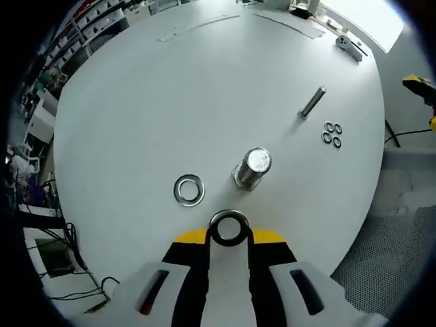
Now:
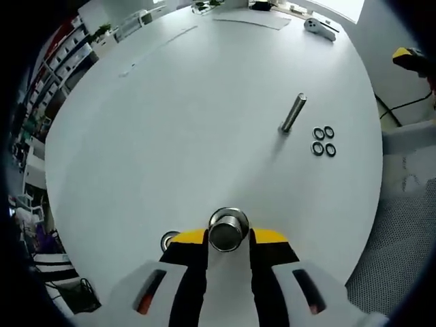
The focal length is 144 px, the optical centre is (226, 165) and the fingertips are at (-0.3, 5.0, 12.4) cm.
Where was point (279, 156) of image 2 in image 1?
[293, 137]
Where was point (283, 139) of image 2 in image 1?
[299, 123]
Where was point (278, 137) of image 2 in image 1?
[296, 120]
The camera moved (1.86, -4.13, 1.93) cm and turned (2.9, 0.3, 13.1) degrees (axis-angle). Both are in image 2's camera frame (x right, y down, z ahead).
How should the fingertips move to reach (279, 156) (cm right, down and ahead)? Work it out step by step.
In image 1: (293, 137)
Lens distortion: too large to triangulate
Estimated depth ≈ 15.4 cm
Right of the camera ≈ 6.0 cm
Down from the camera ≈ -1.0 cm
Offset = (right, down, depth) - fingertips = (6.0, -1.0, 15.4) - (-0.3, 5.0, 12.4) = (6.3, -6.0, 3.0) cm
Between the fingers? no
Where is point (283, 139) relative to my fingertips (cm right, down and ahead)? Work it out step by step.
In image 1: (299, 123)
Lens distortion: too large to triangulate
Estimated depth ≈ 16.0 cm
Right of the camera ≈ 6.7 cm
Down from the camera ≈ -3.0 cm
Offset = (right, down, depth) - fingertips = (6.7, -3.0, 16.0) - (-0.3, 5.0, 12.4) = (7.0, -8.0, 3.6) cm
Between the fingers? no
